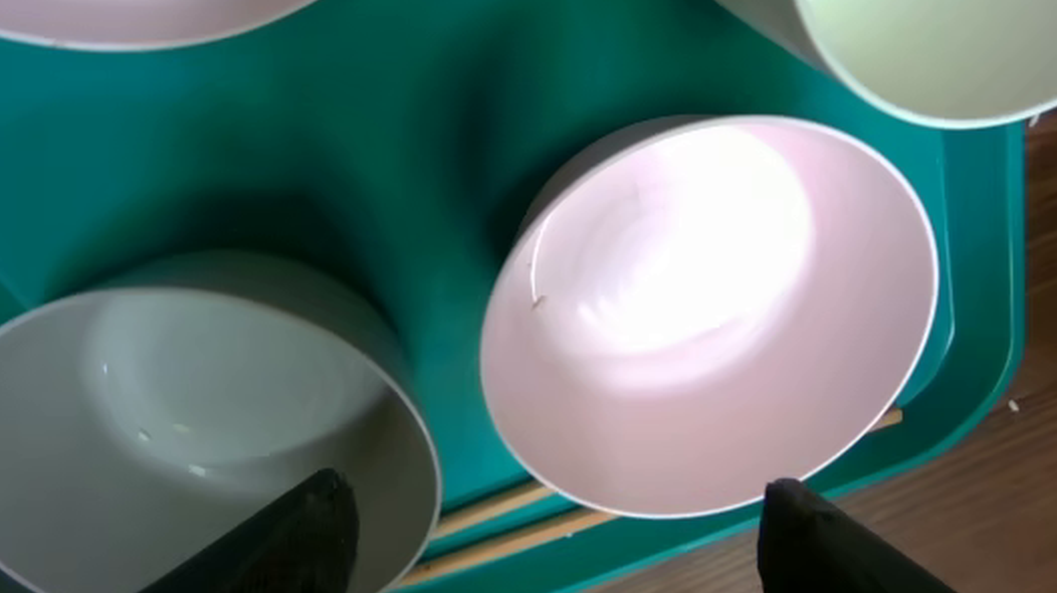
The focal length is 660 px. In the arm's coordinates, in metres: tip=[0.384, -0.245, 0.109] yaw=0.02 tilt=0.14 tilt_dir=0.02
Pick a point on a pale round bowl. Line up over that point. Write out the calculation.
Pale round bowl: at (708, 322)
Going straight down, the gripper lands at: (510, 235)
Gap right in the image ≈ 0.065 m
Gap up in the image ≈ -0.037 m
Image right, in the arm's axes = (cos(yaw), sin(yaw)) = (cos(0.02), sin(0.02)) = (1.000, 0.020)
Image up, in the arm's axes = (-sin(yaw), cos(yaw)) = (-0.020, 1.000)
Move = gap right × image right + gap up × image up = 0.065 × (1.000, 0.020) + (-0.037) × (-0.020, 1.000) = (0.066, -0.036) m
Target = tip + move = (0.384, -0.245) + (0.066, -0.036) = (0.450, -0.281) m
Length of the move = √(0.066² + (-0.036)²) = 0.075 m
Lined up before moving (within 0.02 m)? 0.075 ≥ 0.02, so no
